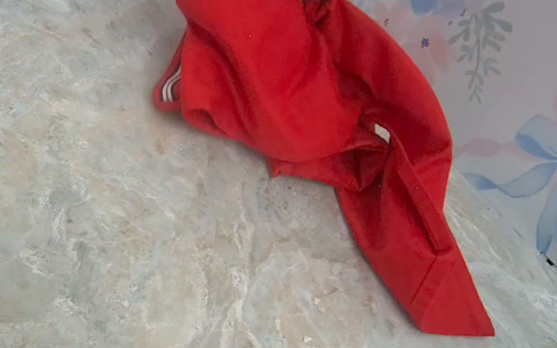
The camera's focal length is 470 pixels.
Input: Using depth, how far is the spot at pixel (119, 337) from the spot at pixel (498, 319)? (in m)
Output: ~0.425 meters
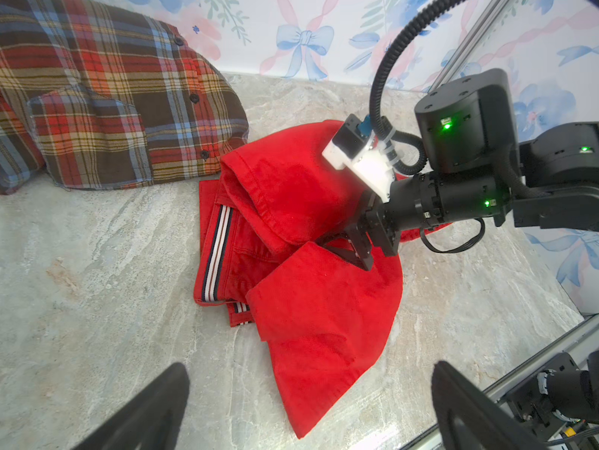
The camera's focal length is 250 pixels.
Input: Using depth, how far is the spot at pixel (139, 162) from the spot at pixel (476, 87)? (in m)
Output: ~0.401 meters
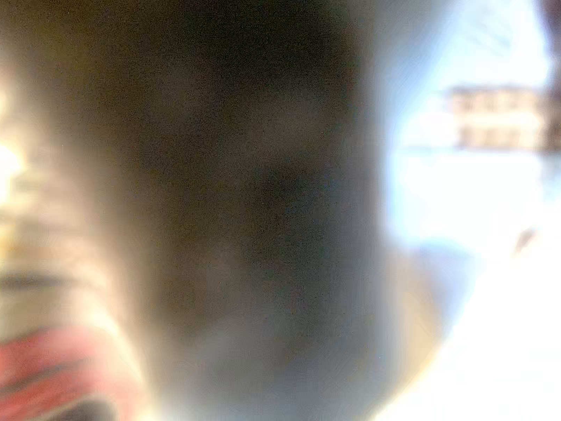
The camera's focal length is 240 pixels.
Input: Using depth, how far is the spot at pixel (245, 403) from the spot at pixel (301, 388)? (in m)
Output: ~0.016 meters
